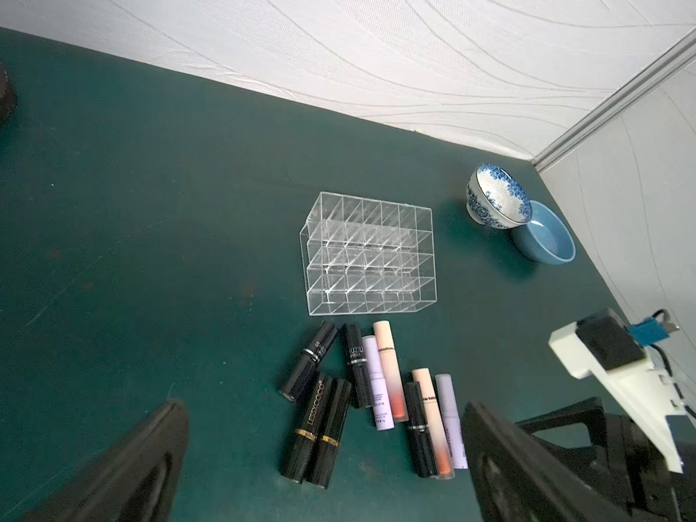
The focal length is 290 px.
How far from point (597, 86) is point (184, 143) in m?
0.76

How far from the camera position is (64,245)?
0.22 meters

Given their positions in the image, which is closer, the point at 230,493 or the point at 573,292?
the point at 230,493

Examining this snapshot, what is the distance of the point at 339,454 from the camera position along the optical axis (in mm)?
262

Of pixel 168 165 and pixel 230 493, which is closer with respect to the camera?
pixel 230 493

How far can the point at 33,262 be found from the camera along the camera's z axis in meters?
0.21

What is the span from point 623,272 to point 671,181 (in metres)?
0.17

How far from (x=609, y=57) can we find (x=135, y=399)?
838mm

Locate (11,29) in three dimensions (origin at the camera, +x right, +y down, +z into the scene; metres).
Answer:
(-0.367, -0.237, 0.282)

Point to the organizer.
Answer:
(369, 258)

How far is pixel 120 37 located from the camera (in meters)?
0.33

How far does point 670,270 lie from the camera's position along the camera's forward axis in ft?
1.91

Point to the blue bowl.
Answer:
[544, 234]

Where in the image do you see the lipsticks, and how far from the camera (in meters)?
[375,388], 0.290 meters

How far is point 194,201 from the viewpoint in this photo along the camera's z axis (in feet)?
0.97

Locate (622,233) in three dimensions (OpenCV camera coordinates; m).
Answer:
(0.545, -0.052, 0.632)

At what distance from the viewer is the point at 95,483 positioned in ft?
0.19

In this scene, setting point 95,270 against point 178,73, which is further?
point 178,73

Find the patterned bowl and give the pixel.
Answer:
(496, 192)

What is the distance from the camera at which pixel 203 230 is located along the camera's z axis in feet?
0.94

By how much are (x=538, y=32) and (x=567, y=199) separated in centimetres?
35.7
